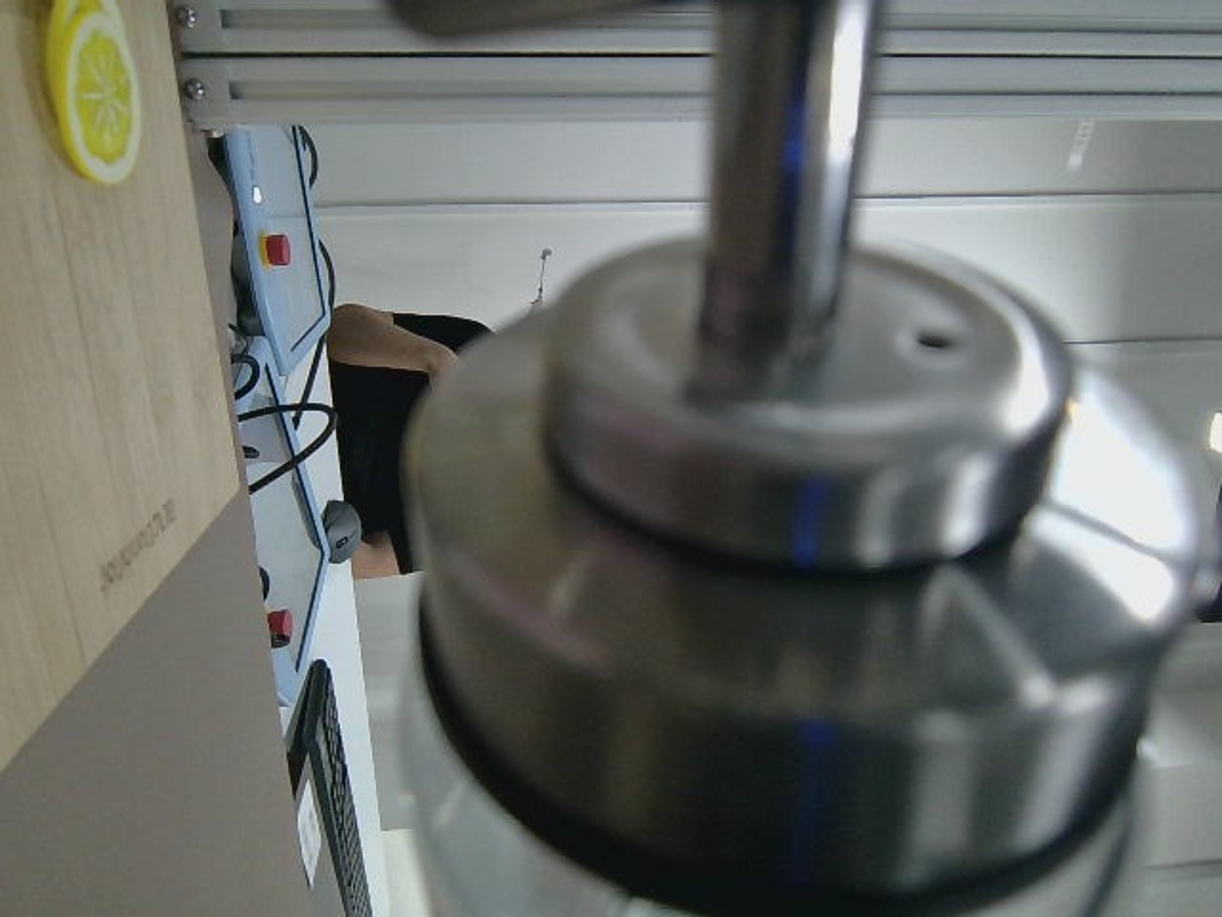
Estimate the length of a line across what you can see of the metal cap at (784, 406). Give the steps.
True size ≈ 12.1 cm
Edge pixels: (546, 395), (1059, 420)
Size in pixels = √((1059 - 546)² + (420 - 395)²) = 514 px
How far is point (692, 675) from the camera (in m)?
0.15
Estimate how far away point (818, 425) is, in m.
0.18
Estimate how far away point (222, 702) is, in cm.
46.6
